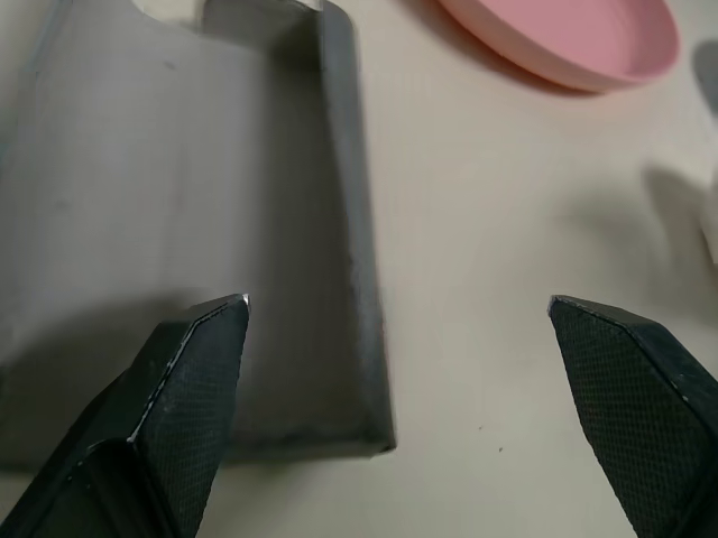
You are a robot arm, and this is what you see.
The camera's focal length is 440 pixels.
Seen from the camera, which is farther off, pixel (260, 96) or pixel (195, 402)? Pixel (260, 96)
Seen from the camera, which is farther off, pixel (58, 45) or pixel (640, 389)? Pixel (58, 45)
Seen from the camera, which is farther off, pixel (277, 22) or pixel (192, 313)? Pixel (277, 22)
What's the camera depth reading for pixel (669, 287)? 0.202 metres
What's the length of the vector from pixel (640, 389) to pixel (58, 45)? 0.182 metres
